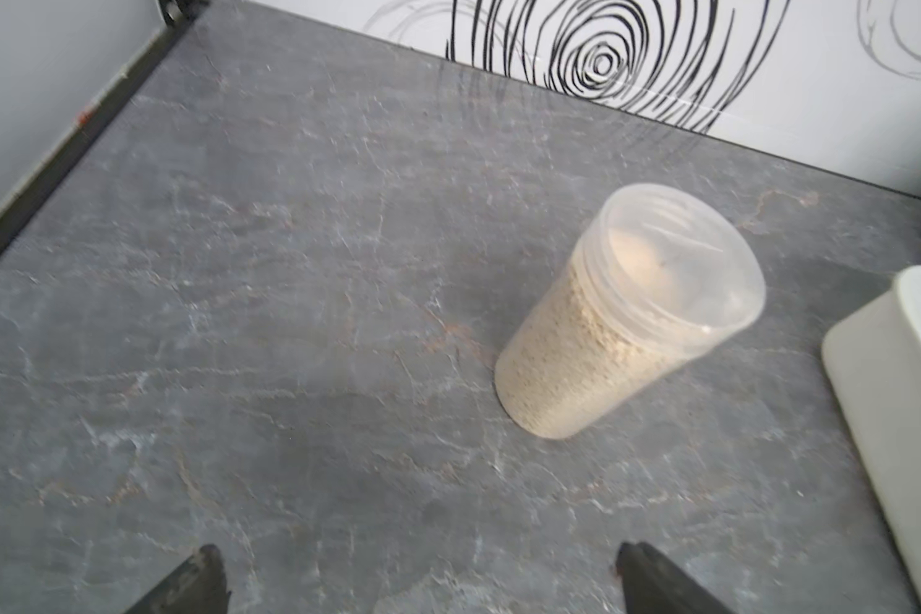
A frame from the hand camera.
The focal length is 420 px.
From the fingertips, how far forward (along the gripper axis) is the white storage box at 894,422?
Around 0.136 metres to go.
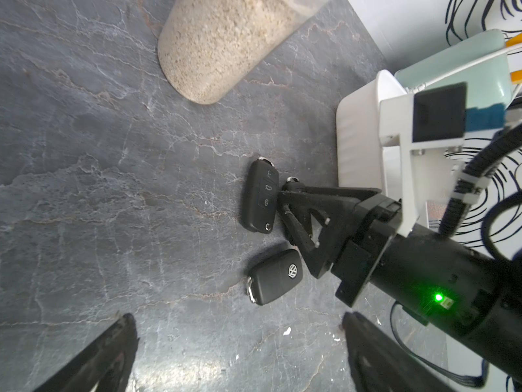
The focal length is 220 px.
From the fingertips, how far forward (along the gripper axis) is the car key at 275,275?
Around 0.087 metres to go.
